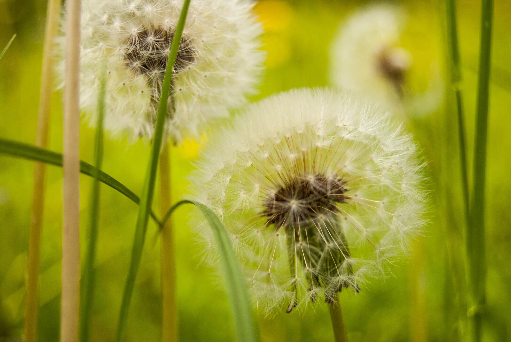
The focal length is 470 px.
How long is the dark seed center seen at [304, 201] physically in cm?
Approximately 1.6 cm
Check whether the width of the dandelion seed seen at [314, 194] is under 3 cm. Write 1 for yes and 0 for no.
0
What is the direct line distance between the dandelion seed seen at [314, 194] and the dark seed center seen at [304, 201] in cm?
Approximately 0.3 cm
